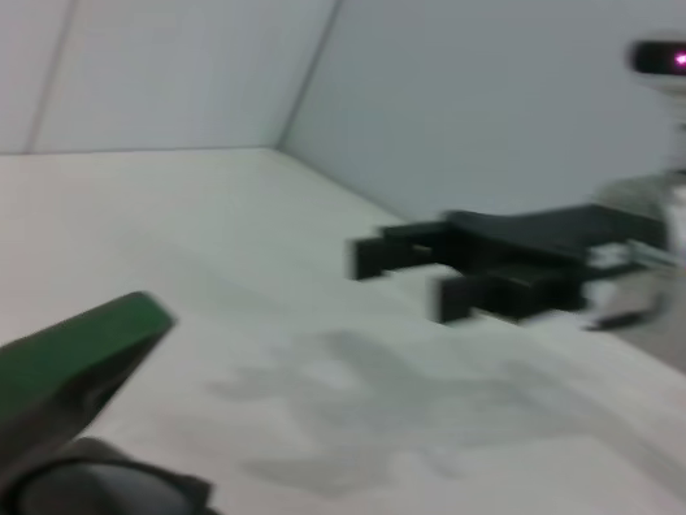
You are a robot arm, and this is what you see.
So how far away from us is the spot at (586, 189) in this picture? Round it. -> Approximately 78 cm.
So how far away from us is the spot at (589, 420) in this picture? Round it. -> Approximately 57 cm.
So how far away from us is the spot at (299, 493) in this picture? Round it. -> Approximately 34 cm.
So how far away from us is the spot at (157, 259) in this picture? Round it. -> Approximately 49 cm.
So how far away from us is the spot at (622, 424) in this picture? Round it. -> Approximately 59 cm.
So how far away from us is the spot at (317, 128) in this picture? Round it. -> Approximately 88 cm.
